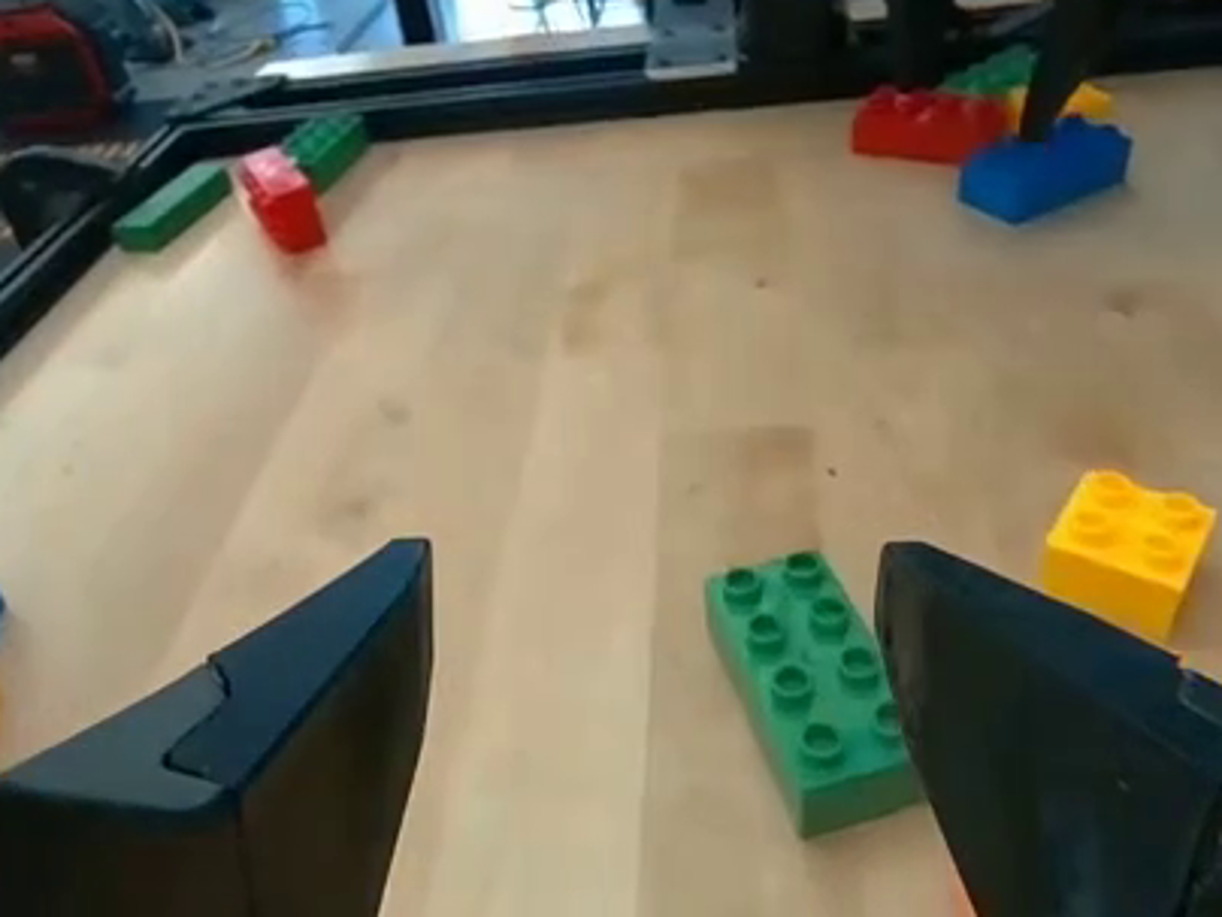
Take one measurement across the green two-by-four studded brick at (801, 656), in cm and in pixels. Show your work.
Physical span ≈ 6.5 cm
Opposite edges: (760, 564), (874, 818)
Span in the image = √((874 − 760)² + (818 − 564)²) = 278 px
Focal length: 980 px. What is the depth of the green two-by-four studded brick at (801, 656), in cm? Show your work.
Depth = focal length × physical span ÷ span in the image = 980 × 6.5 ÷ 278 = 22.9 cm
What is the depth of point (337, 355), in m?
0.400
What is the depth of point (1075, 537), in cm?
24.3
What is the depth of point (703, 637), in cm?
26.1
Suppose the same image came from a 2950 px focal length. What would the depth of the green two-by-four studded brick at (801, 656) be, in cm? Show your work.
Depth = focal length × physical span ÷ span in the image = 2950 × 6.5 ÷ 278 = 69.0 cm
